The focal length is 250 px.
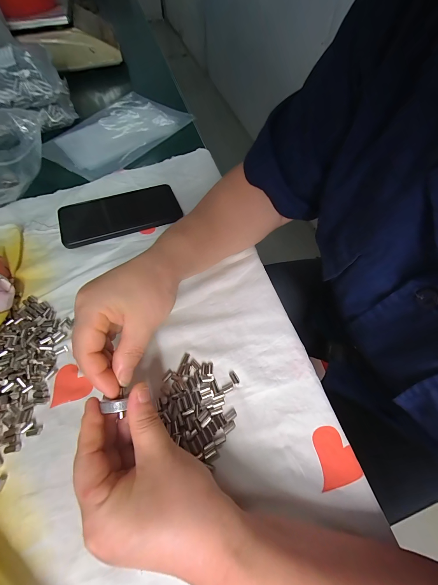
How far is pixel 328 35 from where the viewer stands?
86.5 cm

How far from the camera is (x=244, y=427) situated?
0.716ft

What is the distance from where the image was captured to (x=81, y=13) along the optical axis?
2.258ft

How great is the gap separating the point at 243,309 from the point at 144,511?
19.0cm

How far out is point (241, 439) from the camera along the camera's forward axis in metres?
0.21

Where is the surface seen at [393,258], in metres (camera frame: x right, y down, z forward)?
(0.137, -0.027, 0.193)

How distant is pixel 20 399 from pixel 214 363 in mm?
186

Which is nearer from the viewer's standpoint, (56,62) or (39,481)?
(39,481)

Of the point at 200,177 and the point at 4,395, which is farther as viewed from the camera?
the point at 200,177

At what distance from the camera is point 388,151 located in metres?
0.17

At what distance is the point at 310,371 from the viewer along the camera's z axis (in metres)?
0.24

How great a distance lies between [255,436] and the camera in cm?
21.5

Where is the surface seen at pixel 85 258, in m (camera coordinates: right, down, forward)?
(-0.176, -0.045, 0.325)

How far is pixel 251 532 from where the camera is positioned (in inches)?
5.69

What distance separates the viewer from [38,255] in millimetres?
331

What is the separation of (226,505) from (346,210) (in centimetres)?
23.8

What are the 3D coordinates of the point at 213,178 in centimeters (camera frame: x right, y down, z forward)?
(-0.9, -18.8, 40.6)

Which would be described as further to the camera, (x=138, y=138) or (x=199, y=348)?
(x=138, y=138)

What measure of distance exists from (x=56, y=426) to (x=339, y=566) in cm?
23.3

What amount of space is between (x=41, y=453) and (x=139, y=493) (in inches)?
5.14

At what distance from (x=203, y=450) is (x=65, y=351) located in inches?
6.77

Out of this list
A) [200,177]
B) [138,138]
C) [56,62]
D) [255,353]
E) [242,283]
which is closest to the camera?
[255,353]

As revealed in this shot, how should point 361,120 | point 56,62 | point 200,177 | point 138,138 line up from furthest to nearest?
point 56,62 → point 138,138 → point 200,177 → point 361,120
